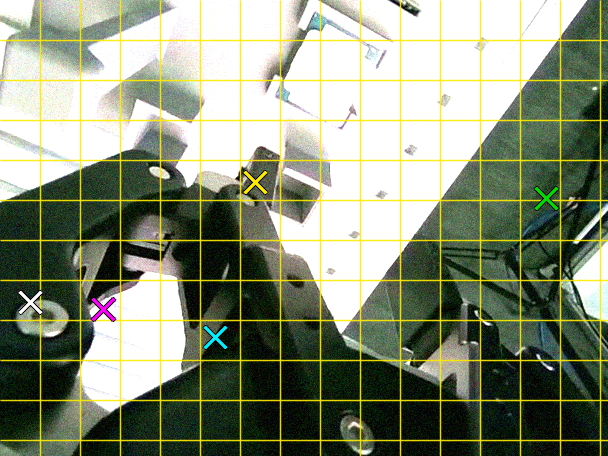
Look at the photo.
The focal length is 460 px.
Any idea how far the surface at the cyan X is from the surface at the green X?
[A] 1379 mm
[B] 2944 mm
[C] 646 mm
A

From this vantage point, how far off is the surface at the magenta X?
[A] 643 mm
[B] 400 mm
B

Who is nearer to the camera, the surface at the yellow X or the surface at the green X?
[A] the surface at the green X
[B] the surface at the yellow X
B

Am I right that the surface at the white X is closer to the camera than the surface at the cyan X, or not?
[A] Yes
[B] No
A

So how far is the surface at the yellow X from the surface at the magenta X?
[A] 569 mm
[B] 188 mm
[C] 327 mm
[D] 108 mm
C

